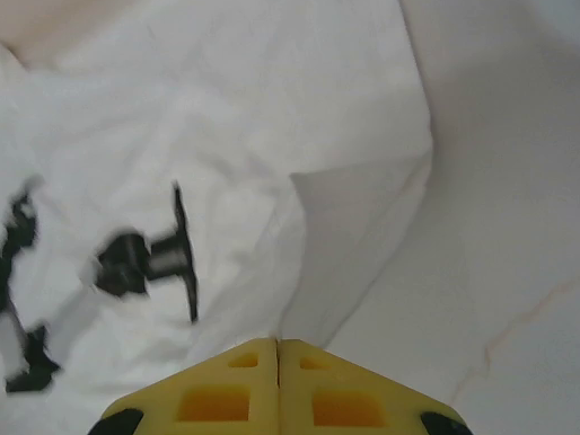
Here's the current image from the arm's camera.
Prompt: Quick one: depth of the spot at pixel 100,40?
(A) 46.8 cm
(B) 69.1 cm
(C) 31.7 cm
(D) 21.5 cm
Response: A

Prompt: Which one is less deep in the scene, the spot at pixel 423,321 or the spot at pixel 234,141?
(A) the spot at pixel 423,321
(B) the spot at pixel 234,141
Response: A

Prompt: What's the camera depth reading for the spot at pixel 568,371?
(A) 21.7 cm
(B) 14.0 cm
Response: A

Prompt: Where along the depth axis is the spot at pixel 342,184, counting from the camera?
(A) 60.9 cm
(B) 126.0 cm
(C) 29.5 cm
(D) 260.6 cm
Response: C

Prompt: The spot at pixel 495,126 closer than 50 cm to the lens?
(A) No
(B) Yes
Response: B

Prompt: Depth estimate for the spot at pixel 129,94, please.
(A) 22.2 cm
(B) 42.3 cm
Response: B

